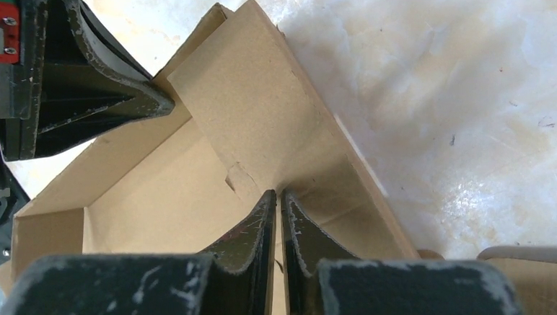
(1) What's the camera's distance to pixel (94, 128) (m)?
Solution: That's 0.168 metres.
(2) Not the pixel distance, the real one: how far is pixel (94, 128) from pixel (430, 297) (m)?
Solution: I get 0.180 metres.
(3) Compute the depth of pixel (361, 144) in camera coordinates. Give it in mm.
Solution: Around 193 millimetres.
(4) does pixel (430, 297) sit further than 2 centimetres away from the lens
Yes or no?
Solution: yes
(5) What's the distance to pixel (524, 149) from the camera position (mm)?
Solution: 158 millimetres, roughly.
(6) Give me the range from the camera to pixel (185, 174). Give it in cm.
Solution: Close to 25.4 centimetres.
